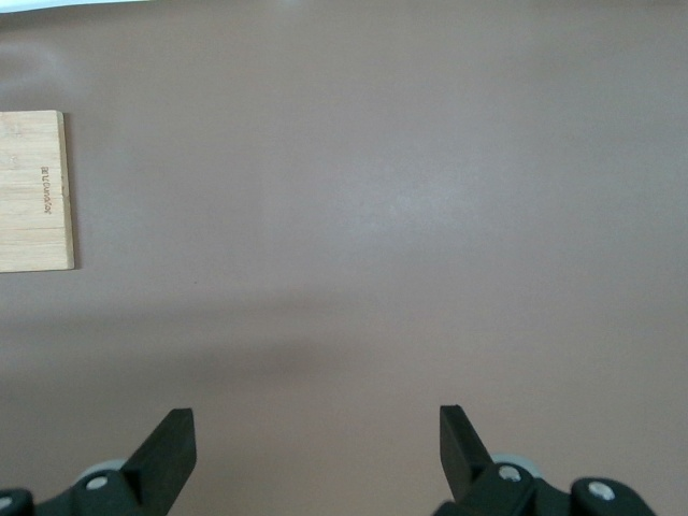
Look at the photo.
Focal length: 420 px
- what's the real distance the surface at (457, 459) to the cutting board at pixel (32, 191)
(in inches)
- 28.7 in
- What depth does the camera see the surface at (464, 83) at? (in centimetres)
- 62.6 cm
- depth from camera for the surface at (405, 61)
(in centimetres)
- 62.5 cm
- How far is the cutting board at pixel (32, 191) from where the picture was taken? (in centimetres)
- 62.3 cm
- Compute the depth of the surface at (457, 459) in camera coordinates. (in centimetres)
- 12.8 cm
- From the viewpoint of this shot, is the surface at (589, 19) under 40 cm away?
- no
